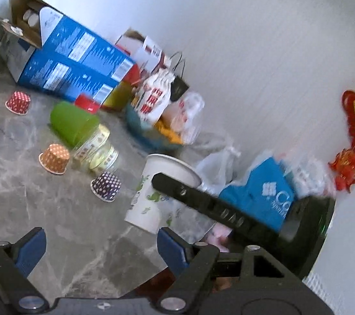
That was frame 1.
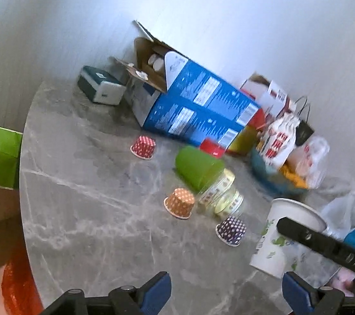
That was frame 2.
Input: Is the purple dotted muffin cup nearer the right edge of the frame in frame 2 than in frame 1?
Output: yes
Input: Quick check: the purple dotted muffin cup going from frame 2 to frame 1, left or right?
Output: left
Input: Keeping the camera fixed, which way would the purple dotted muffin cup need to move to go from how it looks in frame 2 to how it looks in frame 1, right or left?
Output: left
